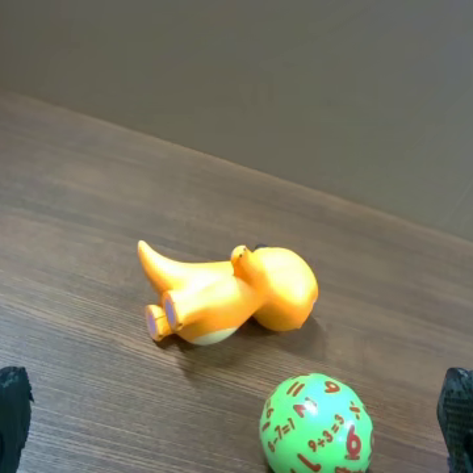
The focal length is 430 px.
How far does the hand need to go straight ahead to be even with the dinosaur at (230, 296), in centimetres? 18.0
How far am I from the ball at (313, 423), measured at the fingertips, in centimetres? 15.2
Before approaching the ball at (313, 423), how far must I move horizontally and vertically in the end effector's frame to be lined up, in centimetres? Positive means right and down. 4.0, 11.7
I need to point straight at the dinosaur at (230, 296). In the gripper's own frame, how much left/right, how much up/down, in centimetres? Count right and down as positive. -0.5, 9.6
